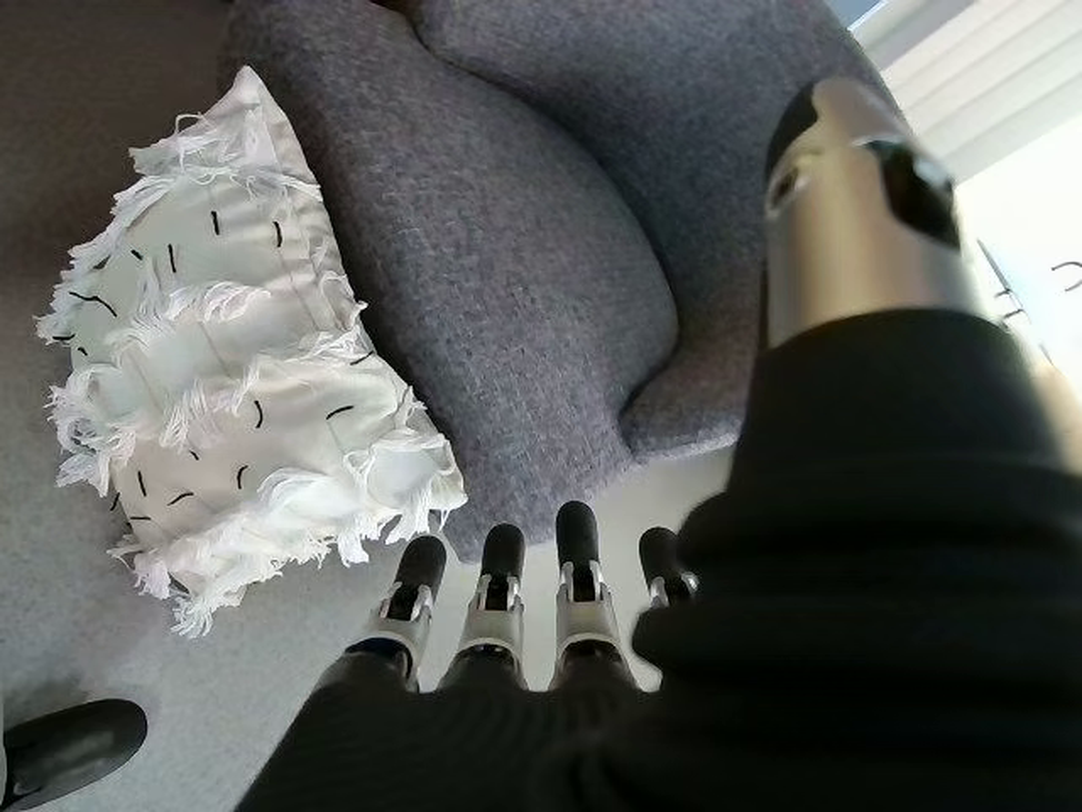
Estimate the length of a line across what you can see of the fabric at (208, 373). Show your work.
Real size ≈ 34.4 cm
Endpoints: (120, 195), (302, 560)
Size in the image = √((302 - 120)² + (560 - 195)²) = 408 px
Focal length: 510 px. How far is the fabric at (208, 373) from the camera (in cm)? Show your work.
Depth = focal length × real size / size in the image = 510 × 34.4 / 408 = 43.0 cm
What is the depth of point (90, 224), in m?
0.650
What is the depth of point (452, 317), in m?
0.470
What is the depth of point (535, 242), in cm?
58.6
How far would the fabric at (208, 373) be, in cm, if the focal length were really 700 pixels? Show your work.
Depth = focal length × real size / size in the image = 700 × 34.4 / 408 = 59.0 cm
